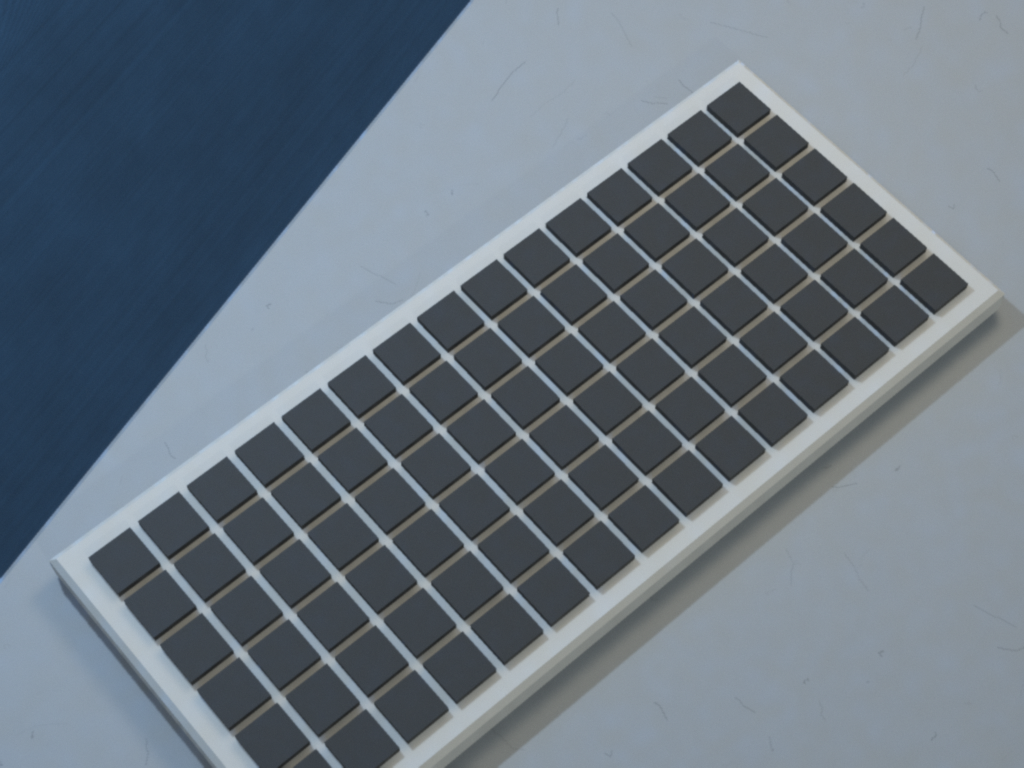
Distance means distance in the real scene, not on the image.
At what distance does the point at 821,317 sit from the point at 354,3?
27.98 inches

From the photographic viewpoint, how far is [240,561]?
24.23 inches

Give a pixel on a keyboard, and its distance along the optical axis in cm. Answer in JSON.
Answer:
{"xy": [526, 445], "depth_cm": 63.1}

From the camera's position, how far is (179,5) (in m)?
1.094

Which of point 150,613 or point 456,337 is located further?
point 456,337

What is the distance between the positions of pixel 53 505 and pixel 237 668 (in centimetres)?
70.4

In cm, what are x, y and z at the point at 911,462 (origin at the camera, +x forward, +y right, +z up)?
(64.8, 13.2, -2.6)

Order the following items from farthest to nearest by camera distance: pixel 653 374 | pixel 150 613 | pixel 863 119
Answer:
pixel 863 119, pixel 653 374, pixel 150 613

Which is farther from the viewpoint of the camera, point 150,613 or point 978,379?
point 978,379

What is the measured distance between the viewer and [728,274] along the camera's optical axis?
0.665 m

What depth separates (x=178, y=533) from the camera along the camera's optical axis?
61.7 cm

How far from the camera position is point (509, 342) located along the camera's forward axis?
0.653 meters

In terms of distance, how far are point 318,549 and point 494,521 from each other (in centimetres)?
5.6

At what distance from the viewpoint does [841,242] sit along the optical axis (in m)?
0.668

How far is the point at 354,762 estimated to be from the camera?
0.582 m

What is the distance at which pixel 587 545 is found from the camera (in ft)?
2.018

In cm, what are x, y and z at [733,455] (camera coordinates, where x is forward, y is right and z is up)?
(63.0, 7.1, -2.3)

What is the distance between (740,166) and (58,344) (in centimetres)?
59.7
